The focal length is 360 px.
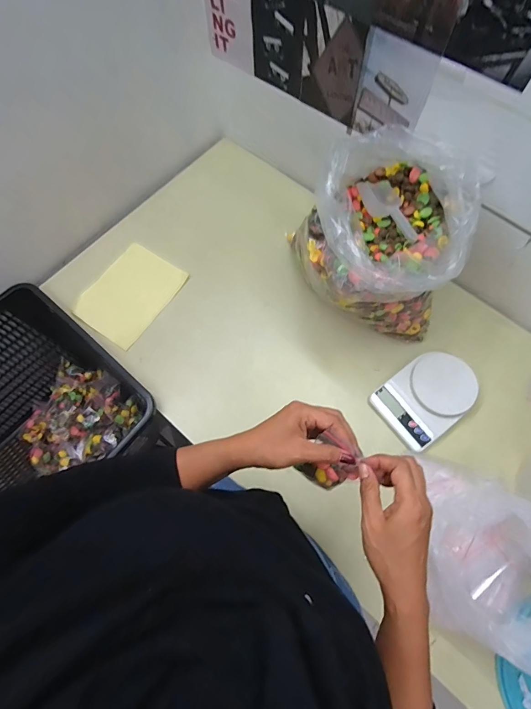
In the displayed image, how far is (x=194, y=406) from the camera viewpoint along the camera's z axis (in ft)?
2.276

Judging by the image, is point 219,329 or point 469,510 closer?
point 469,510

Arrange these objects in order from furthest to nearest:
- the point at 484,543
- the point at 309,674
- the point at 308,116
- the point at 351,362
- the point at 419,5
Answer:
the point at 308,116, the point at 351,362, the point at 484,543, the point at 419,5, the point at 309,674

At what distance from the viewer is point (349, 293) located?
0.538 meters

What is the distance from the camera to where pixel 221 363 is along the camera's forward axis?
0.720 m

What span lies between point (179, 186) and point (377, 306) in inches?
24.11

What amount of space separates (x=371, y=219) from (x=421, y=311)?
0.602 ft

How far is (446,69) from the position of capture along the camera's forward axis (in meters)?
0.496

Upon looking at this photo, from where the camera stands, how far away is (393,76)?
1.806 feet

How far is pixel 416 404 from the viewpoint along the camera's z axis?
0.656 m

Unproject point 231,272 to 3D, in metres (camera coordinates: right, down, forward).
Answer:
(-0.074, -0.183, 0.800)

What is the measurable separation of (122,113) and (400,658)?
38.27 inches

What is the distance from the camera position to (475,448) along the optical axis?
0.636 meters

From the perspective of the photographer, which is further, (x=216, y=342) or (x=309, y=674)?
(x=216, y=342)

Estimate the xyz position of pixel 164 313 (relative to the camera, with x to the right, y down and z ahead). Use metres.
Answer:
(-0.214, -0.087, 0.766)

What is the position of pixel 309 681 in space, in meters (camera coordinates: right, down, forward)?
(0.024, 0.177, 0.195)

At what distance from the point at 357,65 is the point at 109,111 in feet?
1.585

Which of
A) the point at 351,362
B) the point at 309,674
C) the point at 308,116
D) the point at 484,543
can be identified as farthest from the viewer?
the point at 308,116

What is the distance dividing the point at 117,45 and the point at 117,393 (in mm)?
691

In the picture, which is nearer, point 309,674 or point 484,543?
point 309,674

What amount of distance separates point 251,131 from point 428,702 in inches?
43.54

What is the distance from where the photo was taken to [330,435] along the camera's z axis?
0.395 metres

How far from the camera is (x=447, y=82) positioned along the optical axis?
507 millimetres
